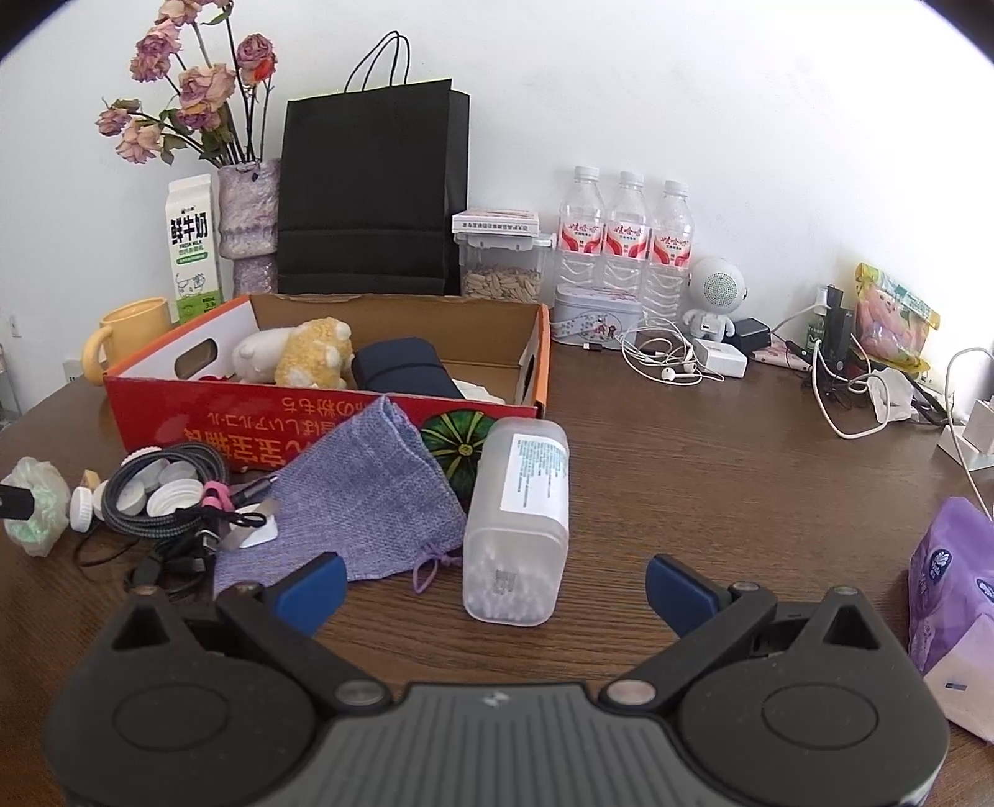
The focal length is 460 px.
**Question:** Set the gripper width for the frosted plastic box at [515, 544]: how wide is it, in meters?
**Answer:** Roughly 0.039 meters.

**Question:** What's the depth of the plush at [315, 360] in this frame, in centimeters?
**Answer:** It's about 33.9 centimeters away.

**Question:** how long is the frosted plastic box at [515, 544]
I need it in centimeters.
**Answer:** It comes to about 9.9 centimeters.

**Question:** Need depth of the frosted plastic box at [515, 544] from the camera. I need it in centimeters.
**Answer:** Roughly 17.1 centimeters.

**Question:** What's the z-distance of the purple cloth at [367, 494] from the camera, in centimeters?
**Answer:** 24.5 centimeters or so.

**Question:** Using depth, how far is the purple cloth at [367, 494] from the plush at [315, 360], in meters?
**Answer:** I'd say 0.152 meters.

